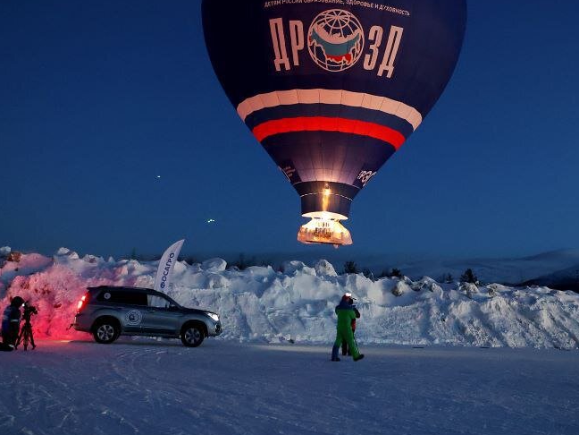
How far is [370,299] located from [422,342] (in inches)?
150

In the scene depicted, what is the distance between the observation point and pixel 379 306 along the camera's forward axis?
26038 millimetres

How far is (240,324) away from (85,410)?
1591cm

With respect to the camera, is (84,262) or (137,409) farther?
(84,262)

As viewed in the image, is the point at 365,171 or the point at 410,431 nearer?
the point at 410,431

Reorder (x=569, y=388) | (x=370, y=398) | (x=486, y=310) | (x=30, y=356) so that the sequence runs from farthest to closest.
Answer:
(x=486, y=310) > (x=30, y=356) > (x=569, y=388) > (x=370, y=398)

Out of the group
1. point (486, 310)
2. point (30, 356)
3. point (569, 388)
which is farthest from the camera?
point (486, 310)

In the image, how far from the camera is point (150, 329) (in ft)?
58.3

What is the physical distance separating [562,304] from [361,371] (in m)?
18.9

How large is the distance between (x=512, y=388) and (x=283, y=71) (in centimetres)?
1523

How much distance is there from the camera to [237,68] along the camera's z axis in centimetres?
2351

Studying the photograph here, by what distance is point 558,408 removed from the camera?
25.6 ft

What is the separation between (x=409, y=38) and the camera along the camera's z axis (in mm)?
21762

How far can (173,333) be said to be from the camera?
17790 mm

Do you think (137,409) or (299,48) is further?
(299,48)

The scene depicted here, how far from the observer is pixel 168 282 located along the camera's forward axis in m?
23.1

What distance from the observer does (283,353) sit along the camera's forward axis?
1610 centimetres

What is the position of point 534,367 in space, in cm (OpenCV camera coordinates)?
(552, 335, 1367)

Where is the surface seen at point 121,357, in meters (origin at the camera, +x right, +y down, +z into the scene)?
(-3.52, 2.93, 13.53)

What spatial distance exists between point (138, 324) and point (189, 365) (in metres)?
5.84

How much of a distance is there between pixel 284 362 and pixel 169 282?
11504mm

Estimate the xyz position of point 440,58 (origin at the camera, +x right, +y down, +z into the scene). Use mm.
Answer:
(5894, -6175, 23126)

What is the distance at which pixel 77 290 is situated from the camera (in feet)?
74.1
